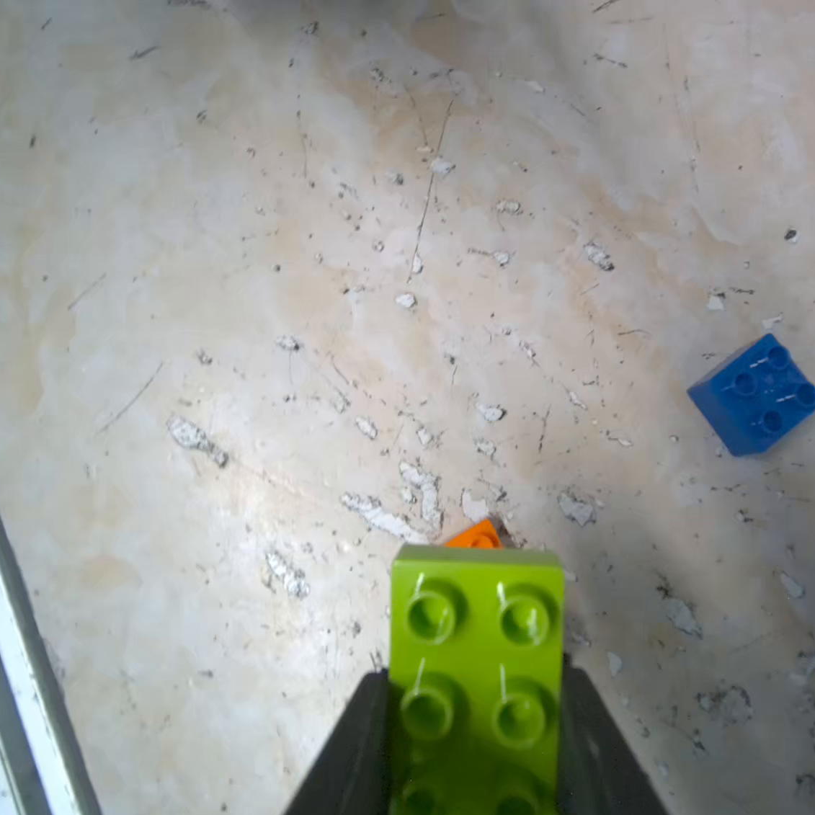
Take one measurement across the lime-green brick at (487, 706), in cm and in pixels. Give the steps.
True size: about 2.8 cm
Edges: (391, 704), (558, 708)
Apparent size = sqrt((558 - 391)^2 + (708 - 704)^2) = 167 px
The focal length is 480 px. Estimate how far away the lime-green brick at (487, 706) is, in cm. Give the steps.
Distance from the camera = focal length * true size / apparent size = 480 * 2.8 / 167 = 8.0 cm
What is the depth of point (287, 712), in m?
0.18
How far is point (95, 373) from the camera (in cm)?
19.5
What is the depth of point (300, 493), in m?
0.19
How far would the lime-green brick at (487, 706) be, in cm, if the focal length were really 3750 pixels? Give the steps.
Distance from the camera = focal length * true size / apparent size = 3750 * 2.8 / 167 = 62.9 cm
